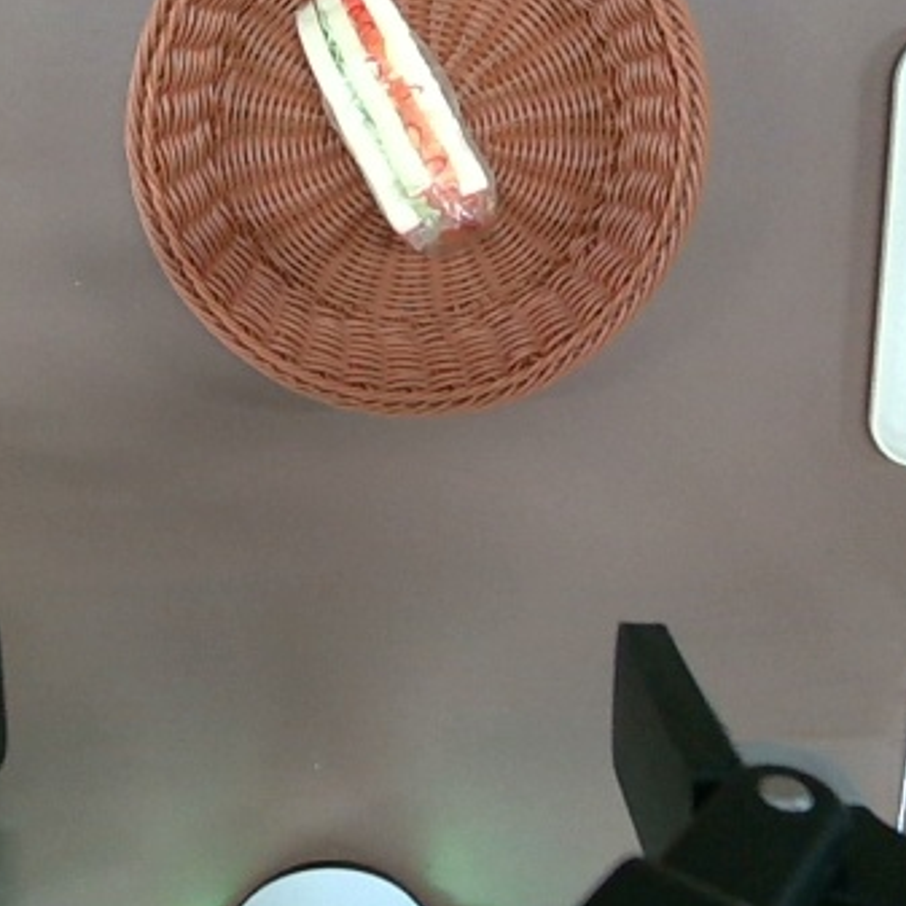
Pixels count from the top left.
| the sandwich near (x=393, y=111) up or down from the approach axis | up |
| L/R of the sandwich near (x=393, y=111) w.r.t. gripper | right |
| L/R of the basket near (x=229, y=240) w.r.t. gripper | left |
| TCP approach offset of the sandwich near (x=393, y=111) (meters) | 0.333 |
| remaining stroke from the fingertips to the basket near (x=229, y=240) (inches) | 16.4 |
